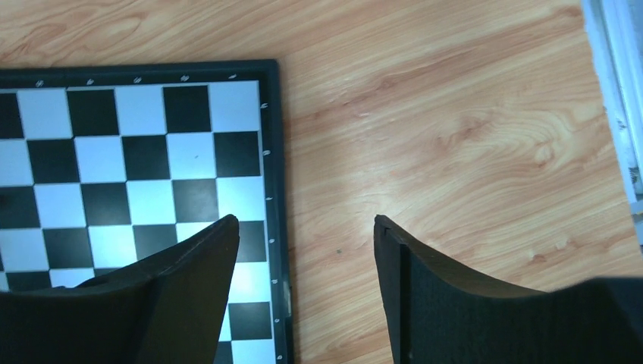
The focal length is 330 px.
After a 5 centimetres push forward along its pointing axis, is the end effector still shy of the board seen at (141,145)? Yes
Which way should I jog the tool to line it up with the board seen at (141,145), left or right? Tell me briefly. Confirmed: left.
